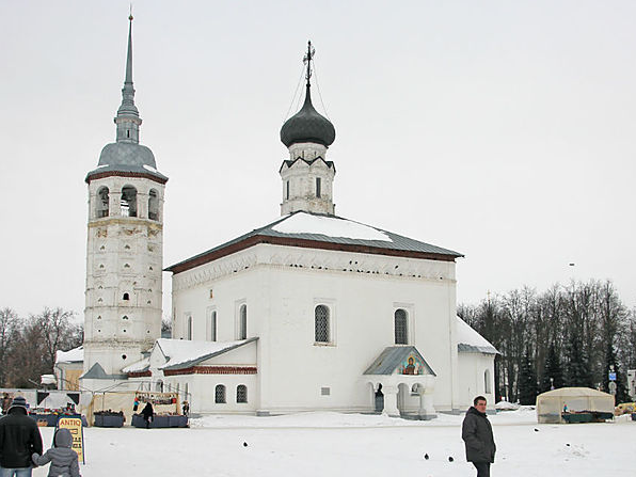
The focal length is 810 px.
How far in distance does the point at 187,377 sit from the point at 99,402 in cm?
669

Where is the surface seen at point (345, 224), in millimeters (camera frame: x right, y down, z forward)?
(1555, -793, 46763)

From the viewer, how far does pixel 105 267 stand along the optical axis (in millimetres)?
49678

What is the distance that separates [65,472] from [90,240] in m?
42.5

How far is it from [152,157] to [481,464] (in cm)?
4342

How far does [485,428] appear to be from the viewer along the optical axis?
11399 millimetres

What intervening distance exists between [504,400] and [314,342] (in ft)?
97.4

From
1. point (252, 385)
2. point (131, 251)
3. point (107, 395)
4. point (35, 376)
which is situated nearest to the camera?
point (107, 395)

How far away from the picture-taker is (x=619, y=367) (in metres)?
66.6

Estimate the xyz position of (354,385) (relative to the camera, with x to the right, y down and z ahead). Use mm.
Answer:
(1913, 7671, 42091)

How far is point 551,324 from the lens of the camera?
231 feet

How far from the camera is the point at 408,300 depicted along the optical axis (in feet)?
147

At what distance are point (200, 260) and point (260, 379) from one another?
1078cm

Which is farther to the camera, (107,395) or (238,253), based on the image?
(238,253)

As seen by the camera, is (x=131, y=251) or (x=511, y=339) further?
(x=511, y=339)

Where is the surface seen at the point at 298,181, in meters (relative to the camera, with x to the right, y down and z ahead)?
(-1.23, -3.49, 50.33)

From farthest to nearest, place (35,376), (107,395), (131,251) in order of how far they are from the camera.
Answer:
(35,376) → (131,251) → (107,395)

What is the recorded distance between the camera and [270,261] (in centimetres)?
4128

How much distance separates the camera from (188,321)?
49.7 meters

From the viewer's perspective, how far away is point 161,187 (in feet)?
169

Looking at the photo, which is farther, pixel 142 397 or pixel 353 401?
pixel 353 401

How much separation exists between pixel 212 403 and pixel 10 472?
2919 cm

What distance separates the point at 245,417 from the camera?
125ft
